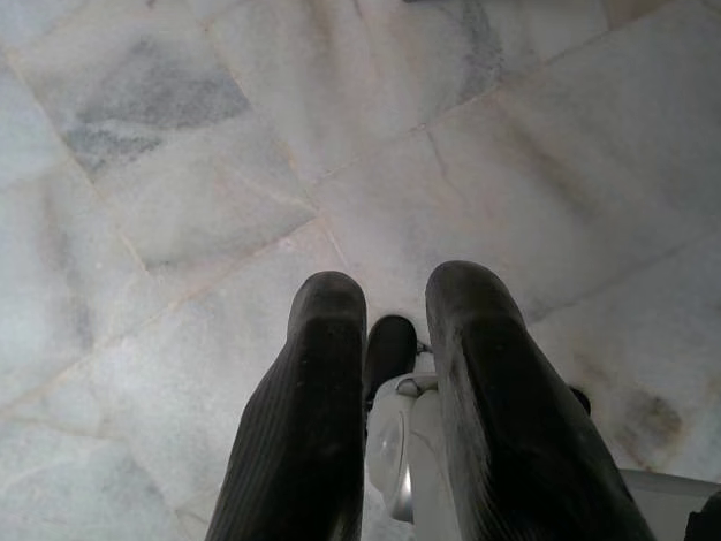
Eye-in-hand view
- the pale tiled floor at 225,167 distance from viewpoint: 66.8 centimeters
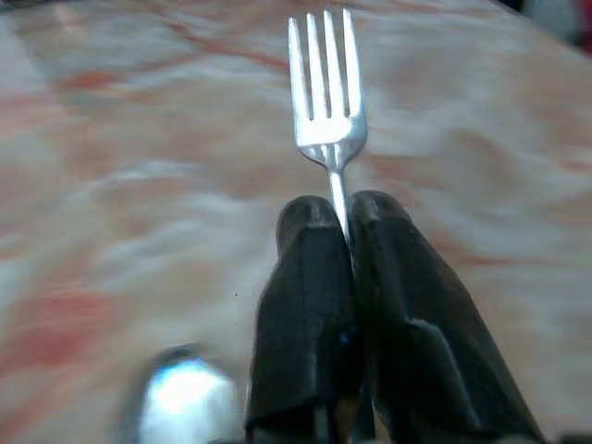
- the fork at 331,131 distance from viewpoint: 11.5 centimeters
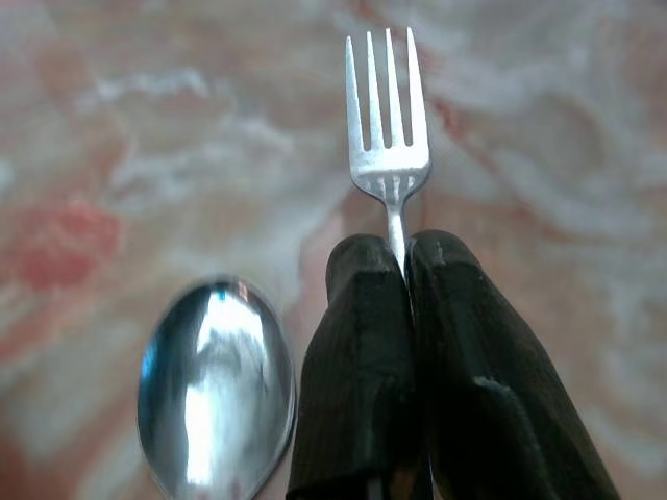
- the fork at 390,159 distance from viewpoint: 13.1 centimeters
